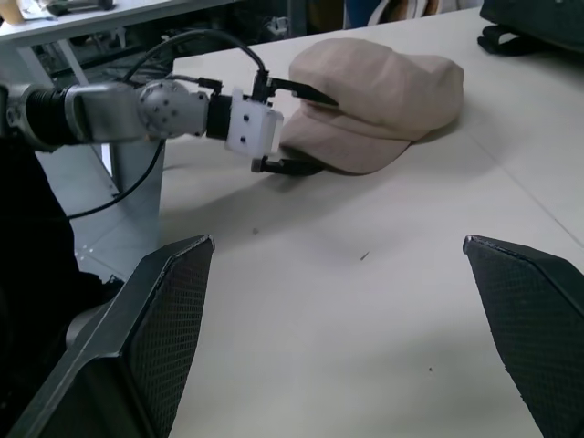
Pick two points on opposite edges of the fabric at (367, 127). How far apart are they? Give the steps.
Actual span ≈ 15.7 cm
Edges: (357, 174), (385, 45)
Span in the image = √((385 - 357)² + (174 - 45)²) = 132 px
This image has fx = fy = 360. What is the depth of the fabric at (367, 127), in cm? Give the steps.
Depth = focal length × actual span / span in the image = 360 × 15.7 / 132 = 42.8 cm
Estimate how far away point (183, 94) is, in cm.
35.2
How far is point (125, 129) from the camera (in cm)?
34.9
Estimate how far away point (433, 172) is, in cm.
40.7
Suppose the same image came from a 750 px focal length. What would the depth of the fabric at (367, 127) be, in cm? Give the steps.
Depth = focal length × actual span / span in the image = 750 × 15.7 / 132 = 89.2 cm
